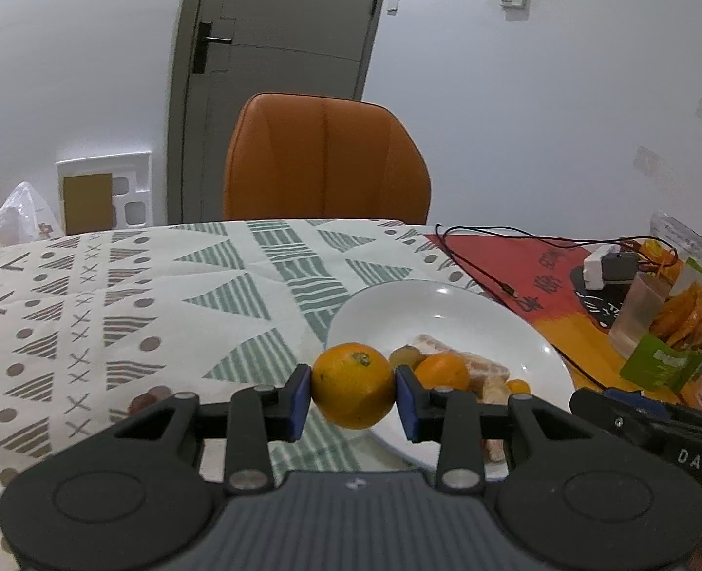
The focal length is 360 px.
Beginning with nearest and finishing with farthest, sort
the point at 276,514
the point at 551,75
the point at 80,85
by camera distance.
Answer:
1. the point at 276,514
2. the point at 551,75
3. the point at 80,85

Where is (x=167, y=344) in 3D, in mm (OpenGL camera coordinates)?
(-143, -46, -255)

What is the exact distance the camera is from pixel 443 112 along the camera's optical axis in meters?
1.137

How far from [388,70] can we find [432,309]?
4.680ft

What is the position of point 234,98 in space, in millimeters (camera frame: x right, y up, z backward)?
(-508, 809, -1363)

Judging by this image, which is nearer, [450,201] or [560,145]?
[560,145]

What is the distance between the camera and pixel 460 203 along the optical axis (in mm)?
1135

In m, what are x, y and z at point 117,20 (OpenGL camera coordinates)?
(-0.946, 1.067, -0.930)

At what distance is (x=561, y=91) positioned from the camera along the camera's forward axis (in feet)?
2.336

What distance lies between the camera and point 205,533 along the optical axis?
44mm

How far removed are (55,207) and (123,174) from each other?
366 millimetres

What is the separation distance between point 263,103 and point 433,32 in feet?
2.920

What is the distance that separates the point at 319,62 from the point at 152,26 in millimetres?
773

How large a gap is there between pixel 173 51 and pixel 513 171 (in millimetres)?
1364

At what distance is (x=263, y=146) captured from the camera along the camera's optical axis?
619 mm

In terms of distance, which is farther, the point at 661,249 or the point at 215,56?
the point at 215,56

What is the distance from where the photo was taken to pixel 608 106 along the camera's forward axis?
0.605m

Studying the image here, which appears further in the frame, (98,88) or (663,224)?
(98,88)

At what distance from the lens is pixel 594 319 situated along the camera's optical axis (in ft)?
1.452

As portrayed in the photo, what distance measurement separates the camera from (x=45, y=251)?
12.55 inches

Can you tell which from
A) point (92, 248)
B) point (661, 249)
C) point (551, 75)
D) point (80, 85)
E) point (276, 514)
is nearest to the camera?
point (276, 514)

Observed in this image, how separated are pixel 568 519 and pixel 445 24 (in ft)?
4.661

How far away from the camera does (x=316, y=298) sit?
13.60 inches
